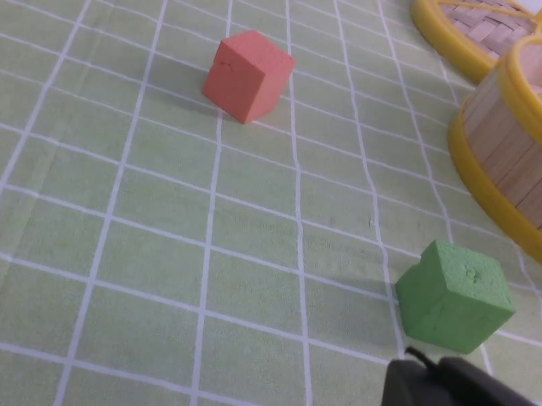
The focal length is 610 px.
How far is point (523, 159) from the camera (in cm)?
36.6
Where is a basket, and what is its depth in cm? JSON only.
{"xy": [520, 169], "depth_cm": 36.8}
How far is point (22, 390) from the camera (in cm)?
20.8
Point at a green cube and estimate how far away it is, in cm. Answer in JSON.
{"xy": [456, 308], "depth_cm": 27.2}
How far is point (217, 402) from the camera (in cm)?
23.0
